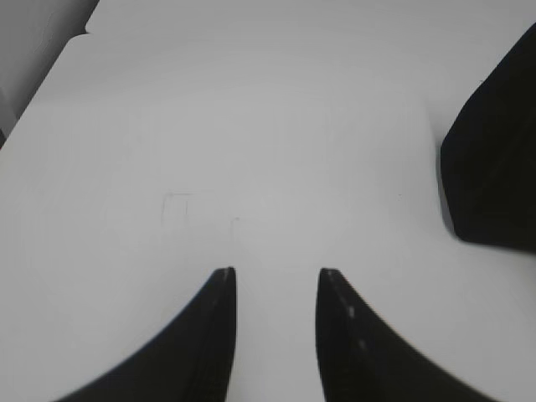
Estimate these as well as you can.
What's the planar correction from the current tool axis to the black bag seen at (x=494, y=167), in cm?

Right by 16.4 cm, down by 2.1 cm.

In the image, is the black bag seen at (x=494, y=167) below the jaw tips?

No.

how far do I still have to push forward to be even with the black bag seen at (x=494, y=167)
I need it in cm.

19.5 cm.

